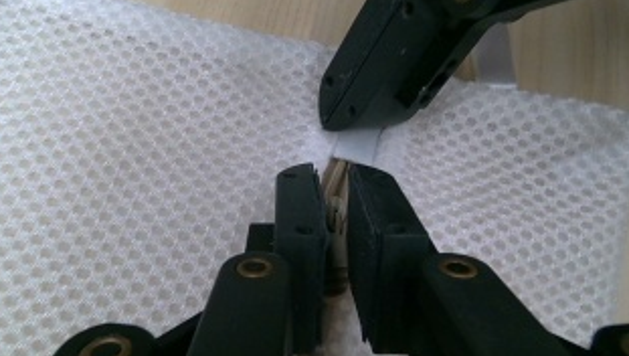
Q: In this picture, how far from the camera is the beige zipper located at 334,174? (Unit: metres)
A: approximately 0.125 metres
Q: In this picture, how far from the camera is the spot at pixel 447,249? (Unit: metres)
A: approximately 0.122 metres
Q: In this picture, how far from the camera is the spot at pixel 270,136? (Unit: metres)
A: approximately 0.129 metres
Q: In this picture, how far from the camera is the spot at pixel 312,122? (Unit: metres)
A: approximately 0.132 metres
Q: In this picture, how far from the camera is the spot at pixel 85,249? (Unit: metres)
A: approximately 0.110 metres
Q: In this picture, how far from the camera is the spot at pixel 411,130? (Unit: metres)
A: approximately 0.135 metres
